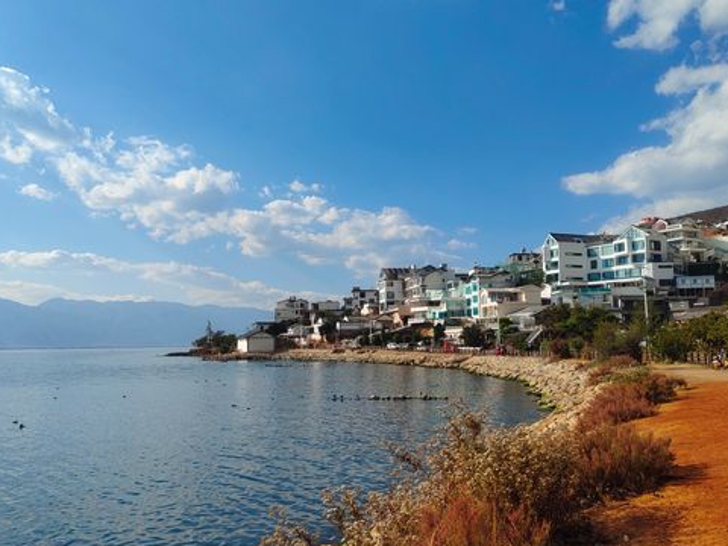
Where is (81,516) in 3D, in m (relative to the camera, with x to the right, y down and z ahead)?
(-9.05, 7.81, 19.48)

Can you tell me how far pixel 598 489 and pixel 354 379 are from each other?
65743mm

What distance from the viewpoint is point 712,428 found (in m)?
17.0

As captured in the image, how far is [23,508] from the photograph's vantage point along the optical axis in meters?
20.6

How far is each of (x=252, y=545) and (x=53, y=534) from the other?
244 inches

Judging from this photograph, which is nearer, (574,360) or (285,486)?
(285,486)

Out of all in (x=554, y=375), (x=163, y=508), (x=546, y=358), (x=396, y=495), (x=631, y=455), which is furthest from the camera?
(x=546, y=358)

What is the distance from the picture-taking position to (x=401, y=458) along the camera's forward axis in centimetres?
1043

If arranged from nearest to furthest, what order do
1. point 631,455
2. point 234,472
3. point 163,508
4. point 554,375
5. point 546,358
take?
1. point 631,455
2. point 163,508
3. point 234,472
4. point 554,375
5. point 546,358

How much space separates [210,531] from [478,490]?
38.2 feet

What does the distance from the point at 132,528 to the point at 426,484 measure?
1247 cm

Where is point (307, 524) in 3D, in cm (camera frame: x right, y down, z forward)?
(-162, 720, 1730)

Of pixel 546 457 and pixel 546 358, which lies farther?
pixel 546 358

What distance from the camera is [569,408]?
3247 cm

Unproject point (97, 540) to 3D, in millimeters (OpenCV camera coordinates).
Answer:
(-7450, 7513, 17037)

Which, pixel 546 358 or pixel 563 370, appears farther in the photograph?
pixel 546 358

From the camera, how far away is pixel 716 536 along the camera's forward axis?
828 cm

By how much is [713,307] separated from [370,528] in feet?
274

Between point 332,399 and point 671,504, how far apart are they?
44.1 m

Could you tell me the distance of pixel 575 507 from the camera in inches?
365

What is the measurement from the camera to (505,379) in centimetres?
6846

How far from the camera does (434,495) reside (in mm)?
8928

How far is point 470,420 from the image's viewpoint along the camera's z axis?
10.7 m
